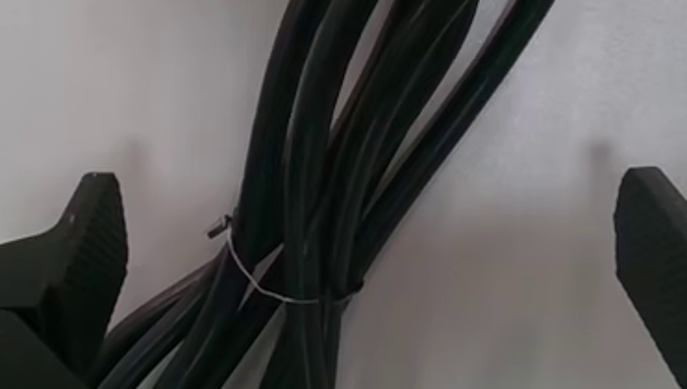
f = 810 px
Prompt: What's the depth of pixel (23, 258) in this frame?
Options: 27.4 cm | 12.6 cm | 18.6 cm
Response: 12.6 cm

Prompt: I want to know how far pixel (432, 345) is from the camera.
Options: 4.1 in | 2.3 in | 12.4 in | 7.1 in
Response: 7.1 in

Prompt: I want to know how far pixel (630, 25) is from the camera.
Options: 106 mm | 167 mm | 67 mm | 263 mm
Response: 167 mm

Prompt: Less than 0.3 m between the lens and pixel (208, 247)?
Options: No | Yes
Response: Yes

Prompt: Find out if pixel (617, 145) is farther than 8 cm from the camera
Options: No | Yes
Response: Yes

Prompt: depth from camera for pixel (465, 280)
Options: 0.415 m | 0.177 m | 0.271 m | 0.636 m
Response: 0.177 m

